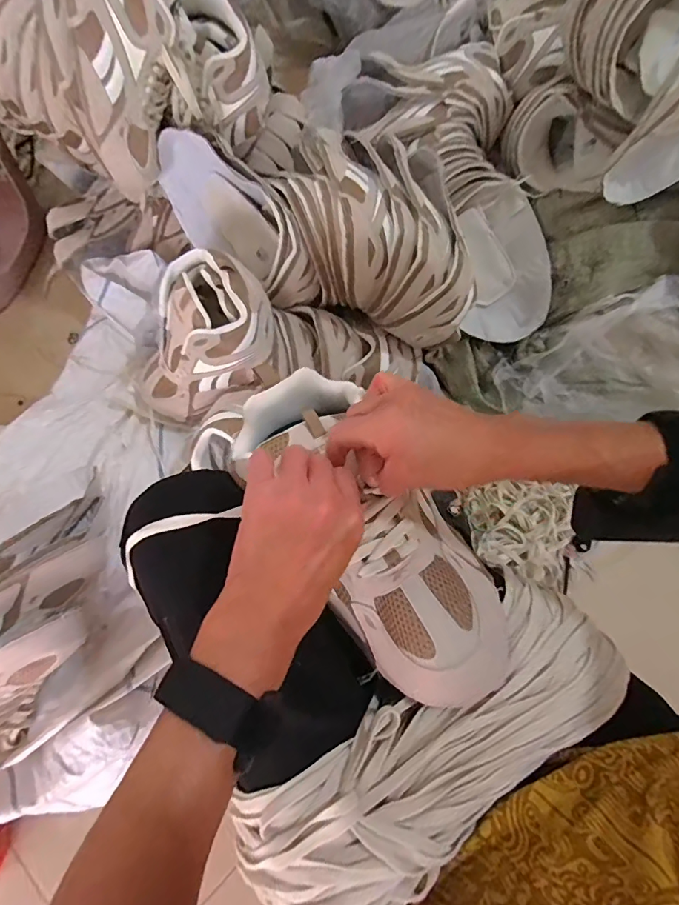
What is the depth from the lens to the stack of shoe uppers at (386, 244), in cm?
61.3
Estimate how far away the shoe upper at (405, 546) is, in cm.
34.2
